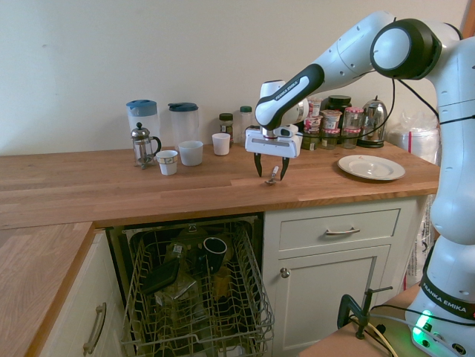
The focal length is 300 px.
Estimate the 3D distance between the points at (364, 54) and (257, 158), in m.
0.534
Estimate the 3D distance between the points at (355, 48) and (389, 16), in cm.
8.4
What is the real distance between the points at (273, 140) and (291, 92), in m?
0.270
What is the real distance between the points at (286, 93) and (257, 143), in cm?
30.0
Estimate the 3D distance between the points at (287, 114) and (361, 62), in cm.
25.2
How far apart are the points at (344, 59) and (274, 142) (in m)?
0.401
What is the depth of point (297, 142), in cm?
101.0
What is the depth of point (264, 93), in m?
0.962
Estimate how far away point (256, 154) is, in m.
1.101
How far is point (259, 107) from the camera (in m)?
0.873
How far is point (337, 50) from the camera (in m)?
0.702
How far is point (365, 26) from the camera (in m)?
0.637
